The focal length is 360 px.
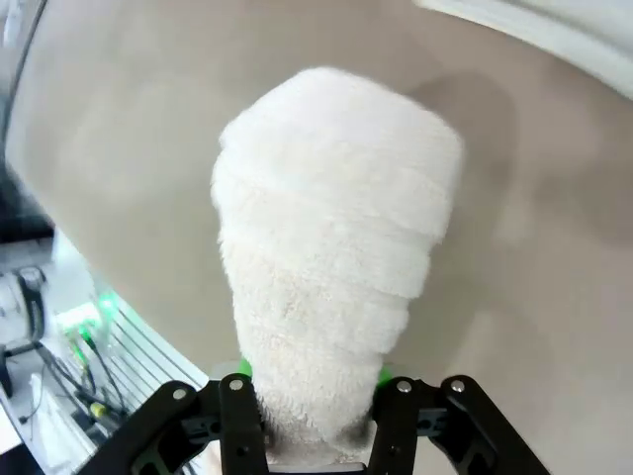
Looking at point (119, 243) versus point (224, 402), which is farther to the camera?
point (119, 243)

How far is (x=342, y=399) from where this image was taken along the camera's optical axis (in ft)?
0.310

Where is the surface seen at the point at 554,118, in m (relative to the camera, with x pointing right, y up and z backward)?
(0.128, 0.068, -0.156)

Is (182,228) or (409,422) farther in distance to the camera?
(182,228)

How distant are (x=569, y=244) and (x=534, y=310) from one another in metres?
0.042

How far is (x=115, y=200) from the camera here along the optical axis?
298 millimetres

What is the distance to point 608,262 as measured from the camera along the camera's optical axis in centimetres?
15.4

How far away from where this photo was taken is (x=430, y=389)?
0.341ft

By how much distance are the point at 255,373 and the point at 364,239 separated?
0.166 ft

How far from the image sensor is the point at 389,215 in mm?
92

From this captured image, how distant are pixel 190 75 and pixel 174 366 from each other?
42.6 cm

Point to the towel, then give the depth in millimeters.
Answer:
[332, 256], 92 millimeters

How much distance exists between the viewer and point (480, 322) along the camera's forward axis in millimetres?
189

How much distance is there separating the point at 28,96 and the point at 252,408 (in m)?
0.575

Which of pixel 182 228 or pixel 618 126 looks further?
pixel 182 228

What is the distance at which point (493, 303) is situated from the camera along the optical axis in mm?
185

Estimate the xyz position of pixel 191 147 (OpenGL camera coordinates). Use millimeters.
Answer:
(-95, 73, -253)

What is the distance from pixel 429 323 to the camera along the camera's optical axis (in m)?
0.201
